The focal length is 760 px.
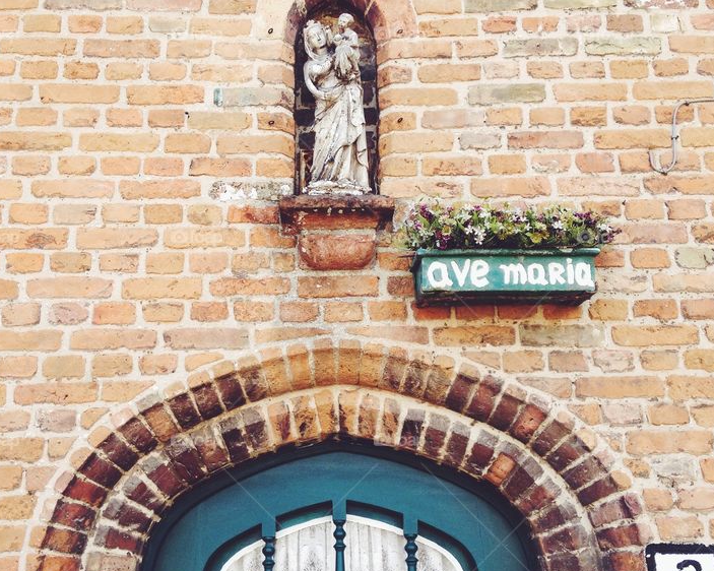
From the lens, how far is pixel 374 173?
3.28 m

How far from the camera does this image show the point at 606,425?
9.14 ft

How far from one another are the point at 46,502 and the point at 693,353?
2451 millimetres

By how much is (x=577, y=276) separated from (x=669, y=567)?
1.09 meters

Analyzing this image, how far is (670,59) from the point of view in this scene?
320 cm

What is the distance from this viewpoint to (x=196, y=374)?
112 inches

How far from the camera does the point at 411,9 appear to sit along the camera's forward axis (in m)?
3.29

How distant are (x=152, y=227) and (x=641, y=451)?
205 cm

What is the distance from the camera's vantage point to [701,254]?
2.96 metres

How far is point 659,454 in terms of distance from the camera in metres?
2.75

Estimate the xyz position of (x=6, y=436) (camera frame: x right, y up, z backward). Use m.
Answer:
(-1.27, -0.55, -2.78)

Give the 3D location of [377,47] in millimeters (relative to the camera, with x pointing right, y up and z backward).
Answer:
(89, 1028, -3343)

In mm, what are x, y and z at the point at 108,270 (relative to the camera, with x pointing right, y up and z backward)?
(-954, 55, -2953)

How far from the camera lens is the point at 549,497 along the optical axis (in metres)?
2.82

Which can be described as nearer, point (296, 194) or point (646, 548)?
point (646, 548)

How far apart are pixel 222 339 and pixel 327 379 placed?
0.43m

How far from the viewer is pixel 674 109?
313cm

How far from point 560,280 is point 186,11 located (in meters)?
1.91

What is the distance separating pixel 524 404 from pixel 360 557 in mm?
896
